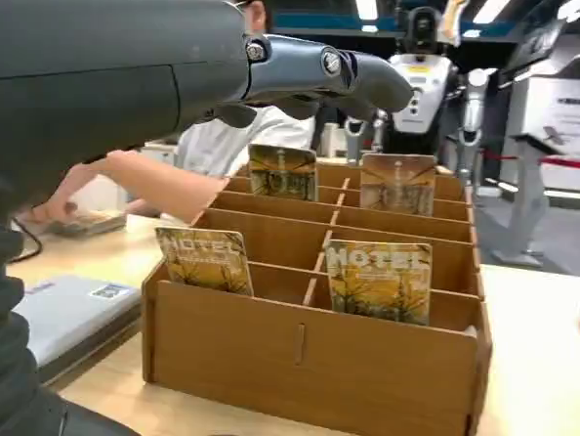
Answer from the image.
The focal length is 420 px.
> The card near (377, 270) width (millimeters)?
Approximately 52mm.
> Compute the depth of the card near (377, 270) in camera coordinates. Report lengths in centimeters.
About 22cm.
